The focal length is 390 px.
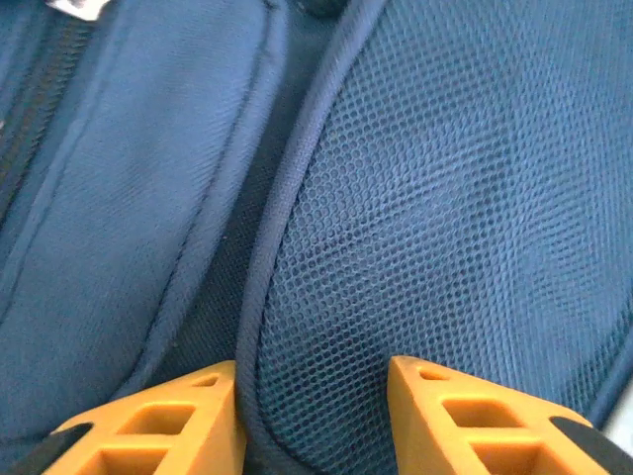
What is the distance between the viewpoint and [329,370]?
90 mm

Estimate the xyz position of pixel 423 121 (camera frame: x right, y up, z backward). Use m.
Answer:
(0.026, 0.027, -0.089)

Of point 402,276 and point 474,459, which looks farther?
point 402,276

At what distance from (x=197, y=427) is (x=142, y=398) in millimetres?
16

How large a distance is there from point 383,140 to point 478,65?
28 mm

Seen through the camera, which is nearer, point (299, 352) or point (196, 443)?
point (196, 443)

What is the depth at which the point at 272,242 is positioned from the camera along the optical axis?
8.5 centimetres

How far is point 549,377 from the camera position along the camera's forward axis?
0.325ft

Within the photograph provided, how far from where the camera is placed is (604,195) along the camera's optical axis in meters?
0.098

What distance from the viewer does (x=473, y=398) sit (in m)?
0.071

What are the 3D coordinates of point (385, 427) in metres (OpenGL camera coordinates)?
(0.017, -0.046, -0.092)

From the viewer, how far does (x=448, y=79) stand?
3.50 inches

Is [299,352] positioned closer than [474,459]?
No

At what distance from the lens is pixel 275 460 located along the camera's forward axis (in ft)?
0.284

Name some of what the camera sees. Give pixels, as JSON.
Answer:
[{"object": "mesh panel", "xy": [444, 198]}]

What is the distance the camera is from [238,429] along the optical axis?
3.26 inches

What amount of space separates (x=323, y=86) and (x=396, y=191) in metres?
0.028

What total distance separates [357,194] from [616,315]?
0.076 metres
